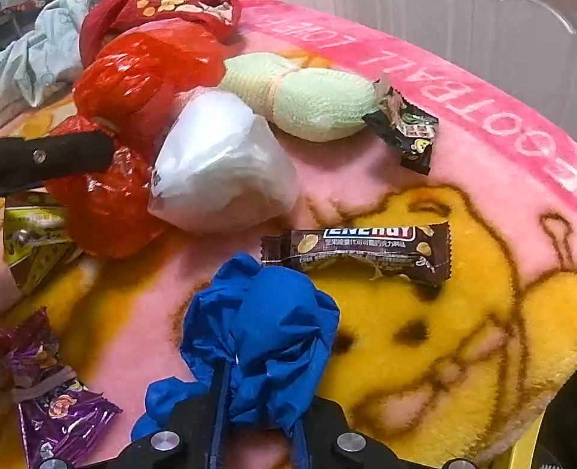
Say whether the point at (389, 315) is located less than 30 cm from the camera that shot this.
yep
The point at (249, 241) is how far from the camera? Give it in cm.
17.4 cm
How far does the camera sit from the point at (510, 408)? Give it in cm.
10.8 cm
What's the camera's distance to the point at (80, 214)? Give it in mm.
144 mm
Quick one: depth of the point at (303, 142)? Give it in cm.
22.7 cm
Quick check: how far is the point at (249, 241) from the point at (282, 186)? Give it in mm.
32 mm
